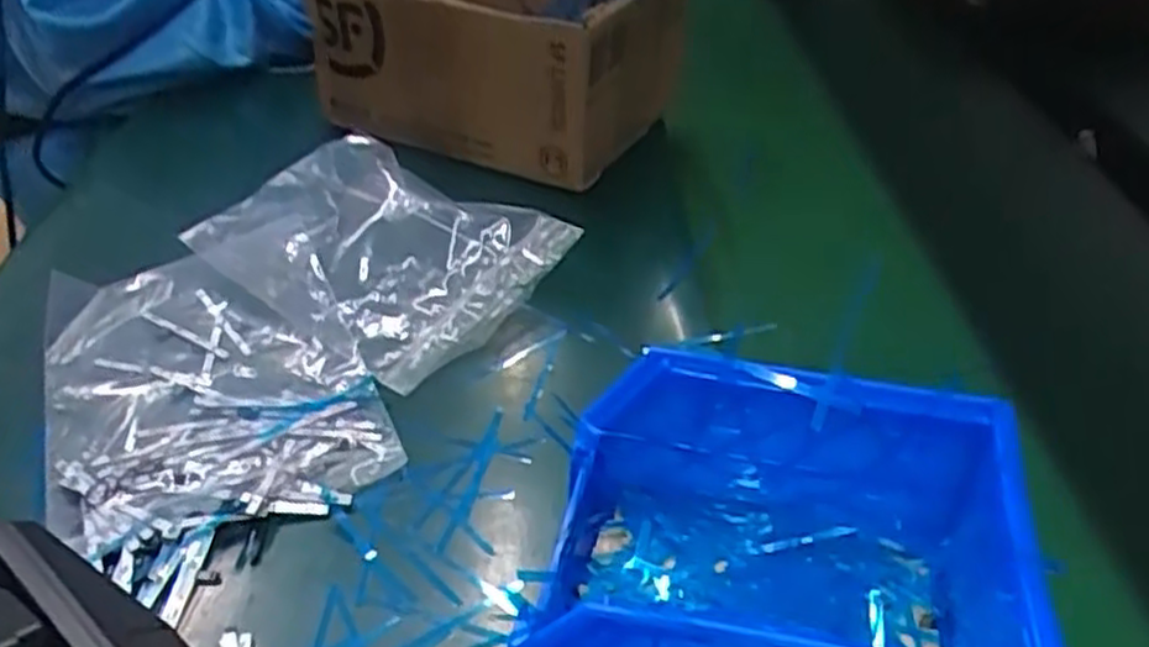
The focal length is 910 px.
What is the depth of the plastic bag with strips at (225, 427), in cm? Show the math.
Endpoints: (44, 450), (403, 450)
Actual span: about 16.1 cm
Span in pixels = 403 - 44 = 359 px
Distance = focal length * actual span / span in pixels = 910 * 16.1 / 359 = 40.8 cm
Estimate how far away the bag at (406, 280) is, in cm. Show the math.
Endpoints: (180, 238), (581, 230)
Actual span: about 21.3 cm
Span in pixels = sqrt((581 - 180)^2 + (238 - 230)^2) = 401 px
Distance = focal length * actual span / span in pixels = 910 * 21.3 / 401 = 48.3 cm
